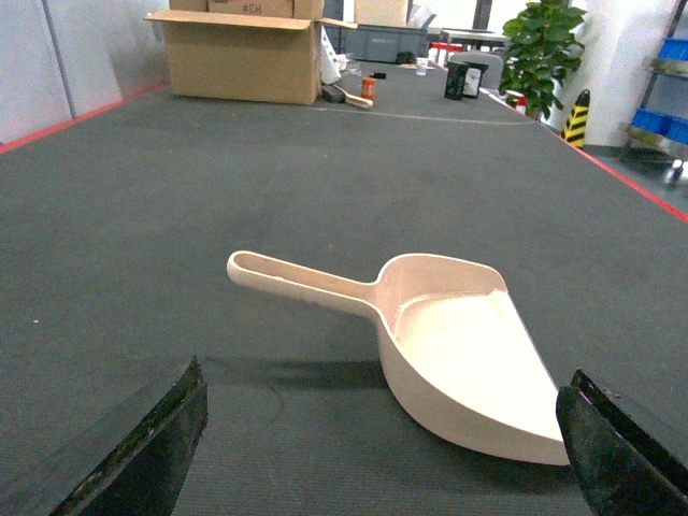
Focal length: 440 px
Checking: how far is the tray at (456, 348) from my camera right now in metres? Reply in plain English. Relative to the camera, the tray at (456, 348) sits at a depth of 0.407 m.
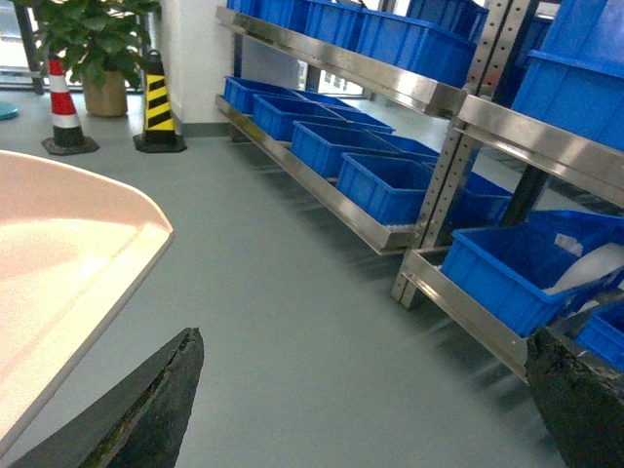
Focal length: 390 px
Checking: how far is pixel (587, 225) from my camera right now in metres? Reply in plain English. Relative to the camera, pixel (587, 225) sits at a depth of 1.579 m.
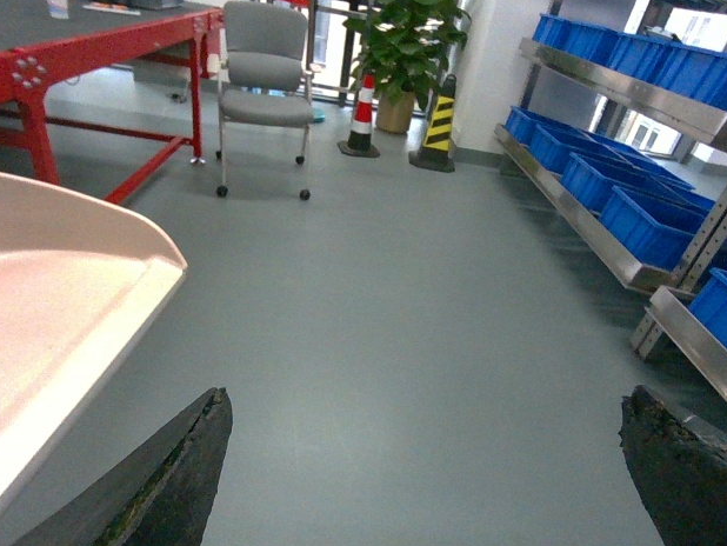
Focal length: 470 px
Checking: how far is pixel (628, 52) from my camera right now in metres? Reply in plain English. Relative to the camera, pixel (628, 52) sits at a depth of 2.136 m.
